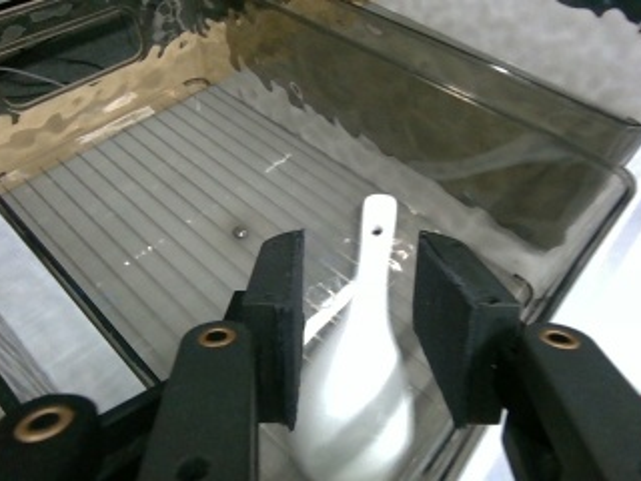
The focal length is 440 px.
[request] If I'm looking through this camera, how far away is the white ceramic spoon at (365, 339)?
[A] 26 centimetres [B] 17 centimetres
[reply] B
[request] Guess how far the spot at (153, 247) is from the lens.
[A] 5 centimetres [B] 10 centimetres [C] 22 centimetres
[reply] C
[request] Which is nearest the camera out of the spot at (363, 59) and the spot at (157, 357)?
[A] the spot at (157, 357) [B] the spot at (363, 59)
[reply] A
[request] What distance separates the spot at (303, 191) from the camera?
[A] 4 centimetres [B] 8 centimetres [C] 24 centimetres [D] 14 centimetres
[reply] C
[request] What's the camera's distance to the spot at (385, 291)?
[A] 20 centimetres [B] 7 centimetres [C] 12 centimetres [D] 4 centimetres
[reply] A
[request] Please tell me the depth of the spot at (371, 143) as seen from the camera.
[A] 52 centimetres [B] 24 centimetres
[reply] B
